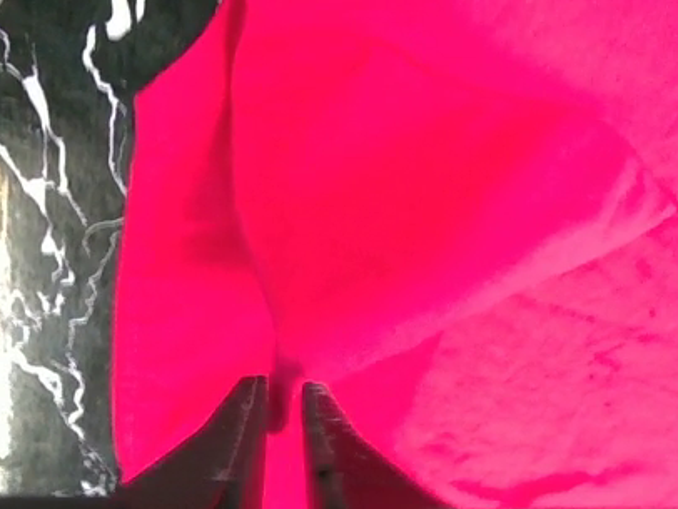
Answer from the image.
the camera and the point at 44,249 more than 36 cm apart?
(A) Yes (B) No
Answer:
B
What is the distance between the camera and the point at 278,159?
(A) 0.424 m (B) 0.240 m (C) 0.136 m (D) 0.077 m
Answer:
B
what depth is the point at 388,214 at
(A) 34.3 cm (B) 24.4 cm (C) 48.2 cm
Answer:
B
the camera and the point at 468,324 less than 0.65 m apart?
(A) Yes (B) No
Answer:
A
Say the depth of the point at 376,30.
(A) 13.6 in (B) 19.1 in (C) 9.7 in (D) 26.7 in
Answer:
C
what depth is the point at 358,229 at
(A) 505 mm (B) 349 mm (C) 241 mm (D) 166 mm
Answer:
C
